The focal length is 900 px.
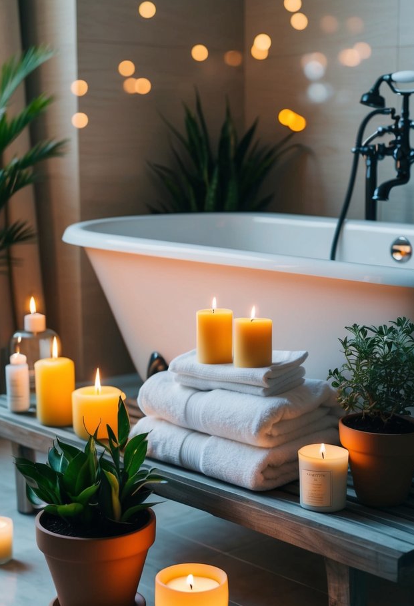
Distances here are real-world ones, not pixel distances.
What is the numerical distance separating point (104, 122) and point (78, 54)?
0.26 meters

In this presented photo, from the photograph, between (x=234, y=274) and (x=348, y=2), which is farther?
(x=348, y=2)

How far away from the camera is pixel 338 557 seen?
153 cm

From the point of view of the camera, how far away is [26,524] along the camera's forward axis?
7.39 feet

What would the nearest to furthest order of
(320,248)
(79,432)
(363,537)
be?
(363,537), (79,432), (320,248)

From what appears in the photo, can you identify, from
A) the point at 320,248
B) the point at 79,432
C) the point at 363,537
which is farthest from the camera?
the point at 320,248

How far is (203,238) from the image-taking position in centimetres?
322

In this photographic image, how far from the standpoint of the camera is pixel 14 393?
228cm

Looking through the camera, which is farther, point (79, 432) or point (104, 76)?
point (104, 76)

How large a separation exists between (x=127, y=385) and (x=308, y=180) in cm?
104

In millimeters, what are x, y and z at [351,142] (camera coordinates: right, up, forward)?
(526, 586, 3270)

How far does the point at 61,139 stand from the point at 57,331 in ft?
2.35

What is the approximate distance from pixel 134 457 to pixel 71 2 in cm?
199

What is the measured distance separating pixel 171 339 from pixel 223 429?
0.83m

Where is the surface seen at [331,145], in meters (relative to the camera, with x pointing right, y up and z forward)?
(0.46, 0.59, 3.35)

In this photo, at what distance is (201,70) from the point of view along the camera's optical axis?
355cm

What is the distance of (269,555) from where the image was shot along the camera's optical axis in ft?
6.82

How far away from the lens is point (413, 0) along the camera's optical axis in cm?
300

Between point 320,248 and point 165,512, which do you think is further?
point 320,248

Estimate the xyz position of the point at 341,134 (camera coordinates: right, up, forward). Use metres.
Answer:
(0.50, 0.62, 3.30)

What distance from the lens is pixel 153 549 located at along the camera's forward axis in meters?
2.10

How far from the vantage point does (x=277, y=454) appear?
1.73 meters

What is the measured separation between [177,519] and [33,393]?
1.77 ft
